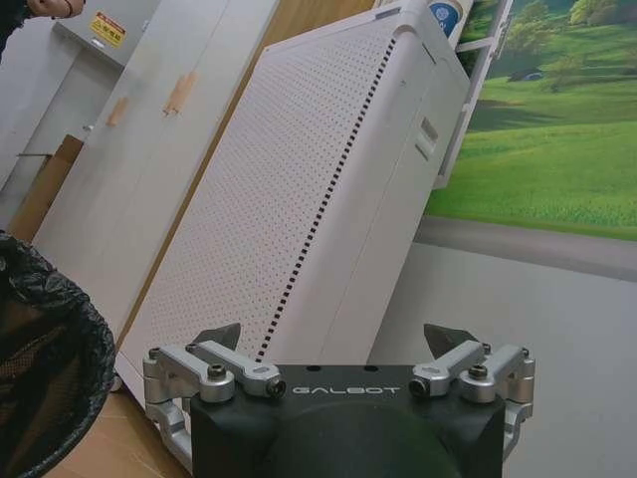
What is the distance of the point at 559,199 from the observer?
35.88 inches

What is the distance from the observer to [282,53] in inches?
42.04

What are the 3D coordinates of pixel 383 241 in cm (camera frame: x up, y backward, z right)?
(0.1, -82.4, 14.8)

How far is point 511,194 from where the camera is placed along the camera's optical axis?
3.266 feet

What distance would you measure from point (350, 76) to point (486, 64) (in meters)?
0.65

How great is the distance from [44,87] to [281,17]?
216.9 cm

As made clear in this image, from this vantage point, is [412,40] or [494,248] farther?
[494,248]

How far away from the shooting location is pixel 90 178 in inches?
73.49

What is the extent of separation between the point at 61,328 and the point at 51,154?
2.61m

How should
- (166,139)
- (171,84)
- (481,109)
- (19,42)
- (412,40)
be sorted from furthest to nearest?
1. (19,42)
2. (171,84)
3. (166,139)
4. (481,109)
5. (412,40)

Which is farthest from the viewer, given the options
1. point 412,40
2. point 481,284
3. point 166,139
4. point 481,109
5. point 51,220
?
point 51,220

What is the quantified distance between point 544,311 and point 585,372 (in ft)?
0.46

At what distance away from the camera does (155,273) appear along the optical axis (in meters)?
1.08

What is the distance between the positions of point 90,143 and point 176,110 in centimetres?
108.5

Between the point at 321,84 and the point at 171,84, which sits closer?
the point at 321,84

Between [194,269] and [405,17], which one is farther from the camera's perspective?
[194,269]

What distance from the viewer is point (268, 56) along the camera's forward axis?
1.13 meters

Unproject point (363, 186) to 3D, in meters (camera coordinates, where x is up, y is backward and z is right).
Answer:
(0.106, -0.747, 0.096)

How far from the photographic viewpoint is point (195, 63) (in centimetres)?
148.0

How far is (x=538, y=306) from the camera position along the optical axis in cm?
85.7

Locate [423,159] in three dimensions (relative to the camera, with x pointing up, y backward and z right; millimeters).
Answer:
(184, -871, 246)

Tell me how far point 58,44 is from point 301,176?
8.887ft

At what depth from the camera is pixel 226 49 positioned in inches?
52.22
